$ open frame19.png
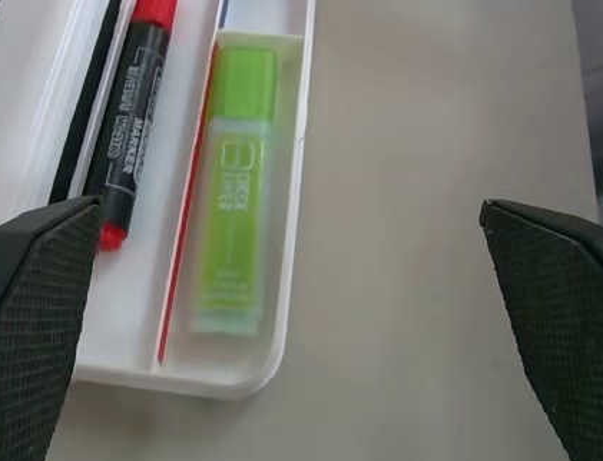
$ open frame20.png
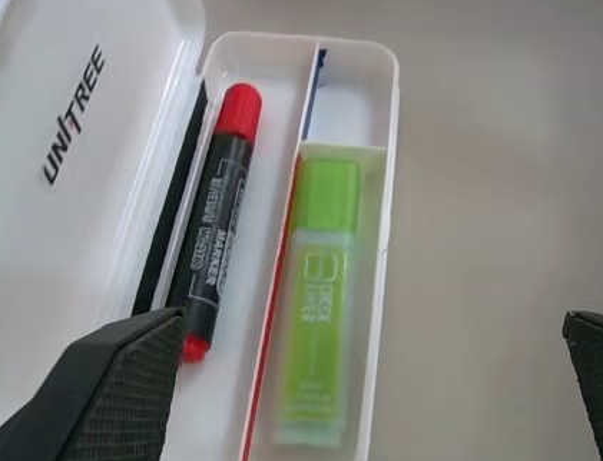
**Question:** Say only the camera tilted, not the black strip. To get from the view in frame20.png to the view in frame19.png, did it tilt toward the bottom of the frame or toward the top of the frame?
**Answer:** toward the bottom of the frame

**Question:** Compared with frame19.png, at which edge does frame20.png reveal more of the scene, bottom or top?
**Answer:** top

